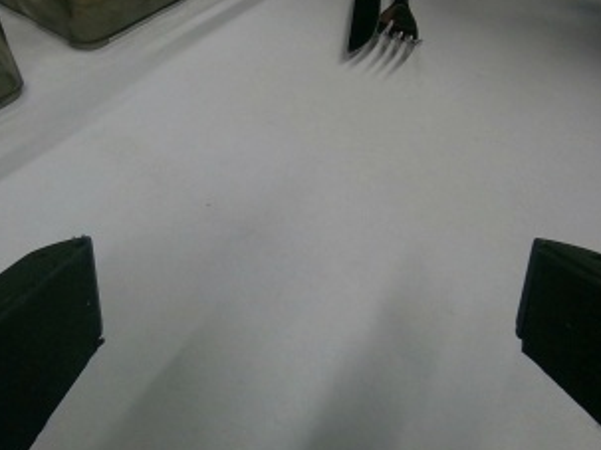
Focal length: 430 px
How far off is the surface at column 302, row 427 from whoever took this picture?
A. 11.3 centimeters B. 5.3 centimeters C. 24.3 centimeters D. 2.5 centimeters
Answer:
A.
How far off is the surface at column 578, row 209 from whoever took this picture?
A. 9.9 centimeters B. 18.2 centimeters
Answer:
B.
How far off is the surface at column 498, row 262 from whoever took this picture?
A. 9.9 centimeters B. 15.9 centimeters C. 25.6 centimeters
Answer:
B.
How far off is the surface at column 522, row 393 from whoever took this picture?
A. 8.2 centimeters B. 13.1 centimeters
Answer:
B.
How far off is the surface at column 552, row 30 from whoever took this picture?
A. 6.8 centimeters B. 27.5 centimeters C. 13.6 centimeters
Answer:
B.
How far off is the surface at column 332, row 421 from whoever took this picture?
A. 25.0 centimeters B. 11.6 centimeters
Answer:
B.
